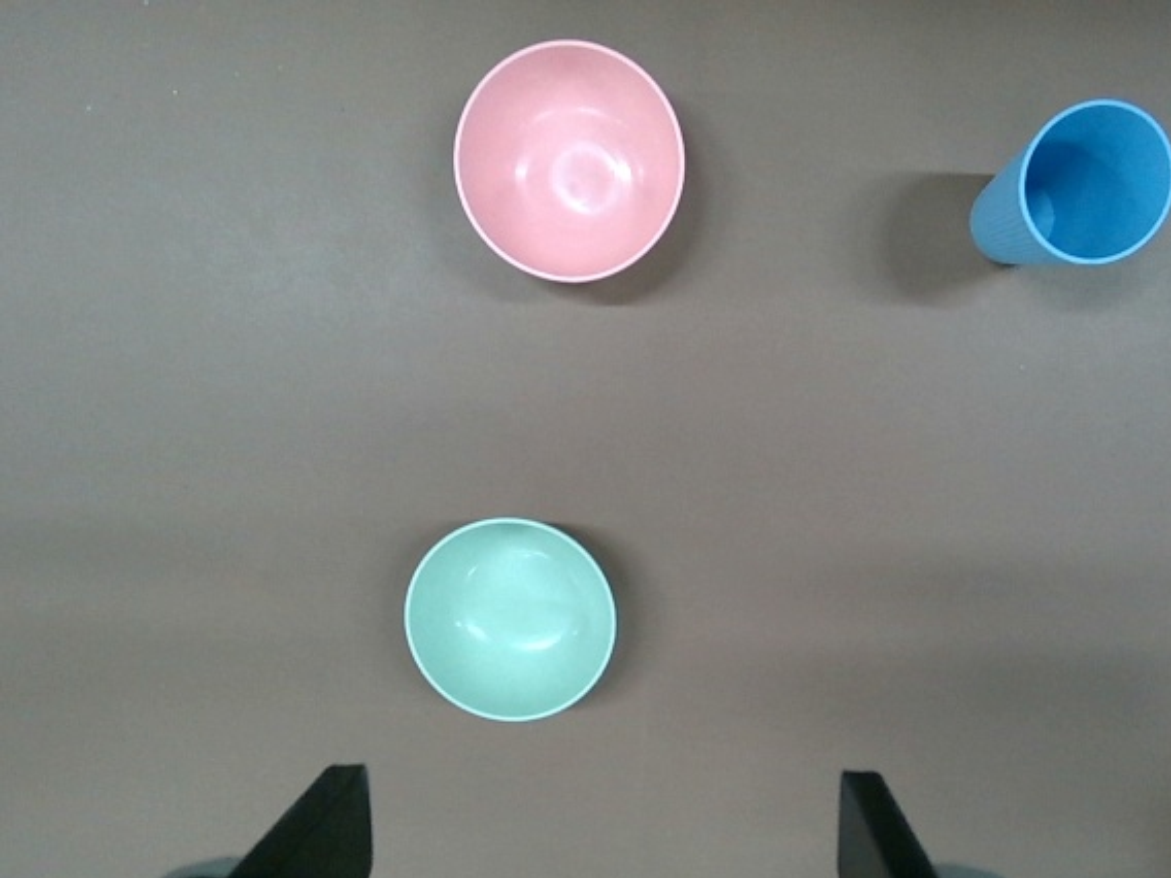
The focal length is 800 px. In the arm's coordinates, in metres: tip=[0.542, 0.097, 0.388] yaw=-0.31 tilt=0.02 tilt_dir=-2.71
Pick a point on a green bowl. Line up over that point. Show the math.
Green bowl: at (510, 619)
Where the gripper would land: (651, 511)
Error right in the image ≈ -0.100 m
Error up in the image ≈ -0.075 m
Image right, in the arm's axes = (cos(yaw), sin(yaw)) = (cos(-0.31), sin(-0.31)) = (0.952, -0.305)
Image up, in the arm's axes = (-sin(yaw), cos(yaw)) = (0.305, 0.952)
Move = error right × image right + error up × image up = -0.100 × (0.952, -0.305) + (-0.075) × (0.305, 0.952) = (-0.118, -0.041) m
Goal = tip + move = (0.542, 0.097) + (-0.118, -0.041) = (0.424, 0.056) m
Distance to move = √((-0.118)² + (-0.041)²) = 0.125 m
Lined up already (within 0.02 m)? 0.125 ≥ 0.02, so no
